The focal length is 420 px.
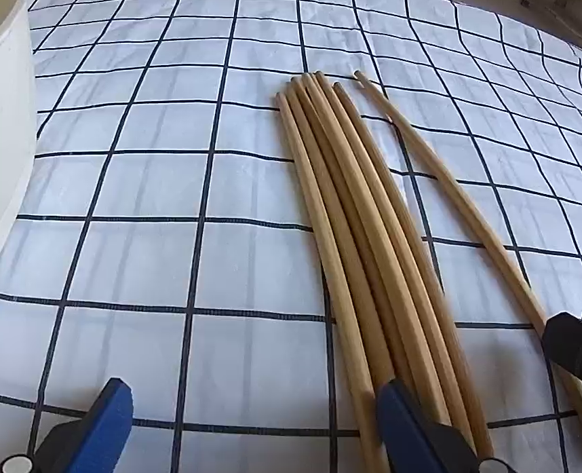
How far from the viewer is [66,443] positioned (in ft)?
0.241

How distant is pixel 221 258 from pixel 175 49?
16.3cm

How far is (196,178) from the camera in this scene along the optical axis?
17.2cm

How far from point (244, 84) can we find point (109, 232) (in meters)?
0.117

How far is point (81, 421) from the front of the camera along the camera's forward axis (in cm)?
8.3

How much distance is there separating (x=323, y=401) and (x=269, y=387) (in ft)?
0.058

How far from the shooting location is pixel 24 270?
136 millimetres

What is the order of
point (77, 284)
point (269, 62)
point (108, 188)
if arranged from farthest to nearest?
1. point (269, 62)
2. point (108, 188)
3. point (77, 284)

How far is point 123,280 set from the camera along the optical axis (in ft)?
0.456

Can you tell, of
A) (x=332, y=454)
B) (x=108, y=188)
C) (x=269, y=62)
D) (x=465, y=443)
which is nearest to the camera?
(x=465, y=443)

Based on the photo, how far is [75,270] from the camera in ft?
0.456

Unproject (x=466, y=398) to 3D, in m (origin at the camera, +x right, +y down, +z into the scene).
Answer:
(0.060, 0.053, 0.124)

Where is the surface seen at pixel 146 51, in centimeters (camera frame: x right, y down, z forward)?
(-8.9, -12.1, 23.8)

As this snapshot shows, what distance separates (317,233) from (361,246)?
0.017 m

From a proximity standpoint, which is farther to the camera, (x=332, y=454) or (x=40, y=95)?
(x=40, y=95)

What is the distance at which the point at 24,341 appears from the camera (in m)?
0.119

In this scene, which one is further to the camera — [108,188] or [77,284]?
[108,188]

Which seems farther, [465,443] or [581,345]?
[581,345]

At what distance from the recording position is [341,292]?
0.143 metres

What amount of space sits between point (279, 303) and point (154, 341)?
44 millimetres

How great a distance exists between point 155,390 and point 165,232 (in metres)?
0.062

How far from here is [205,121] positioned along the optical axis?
7.69 inches

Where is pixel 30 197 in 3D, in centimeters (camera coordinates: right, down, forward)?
(-11.5, -2.0, 15.8)
